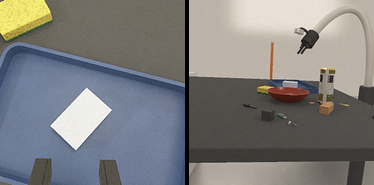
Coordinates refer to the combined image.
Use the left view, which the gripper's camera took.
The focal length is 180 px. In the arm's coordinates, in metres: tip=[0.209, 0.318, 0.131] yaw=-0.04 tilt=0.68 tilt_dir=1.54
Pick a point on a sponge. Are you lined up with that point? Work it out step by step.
Sponge: at (21, 14)
Spot straight below the gripper: (75, 148)
Error right in the picture ≈ -0.095 m
Error up in the picture ≈ 0.209 m
Picture right, in the arm's axes = (cos(yaw), sin(yaw)) = (cos(-0.04), sin(-0.04)) = (0.999, -0.040)
Picture up, in the arm's axes = (-sin(yaw), cos(yaw)) = (0.040, 0.999)
Move = error right × picture right + error up × picture up = -0.095 × (0.999, -0.040) + 0.209 × (0.040, 0.999) = (-0.087, 0.213) m
Target = tip + move = (0.209, 0.318) + (-0.087, 0.213) = (0.122, 0.531) m
Length of the move = √((-0.087)² + 0.213²) = 0.230 m
Lined up (within 0.02 m)? 0.230 ≥ 0.02, so no
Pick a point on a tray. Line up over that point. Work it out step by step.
Tray: at (128, 135)
Spot straight below the gripper: (75, 148)
Error right in the picture ≈ 0.081 m
Error up in the picture ≈ 0.019 m
Picture right, in the arm's axes = (cos(yaw), sin(yaw)) = (cos(-0.04), sin(-0.04)) = (0.999, -0.040)
Picture up, in the arm's axes = (-sin(yaw), cos(yaw)) = (0.040, 0.999)
Move = error right × picture right + error up × picture up = 0.081 × (0.999, -0.040) + 0.019 × (0.040, 0.999) = (0.082, 0.016) m
Target = tip + move = (0.209, 0.318) + (0.082, 0.016) = (0.291, 0.334) m
Length of the move = √(0.082² + 0.016²) = 0.084 m
Lined up before the move (within 0.02 m)? 0.084 ≥ 0.02, so no
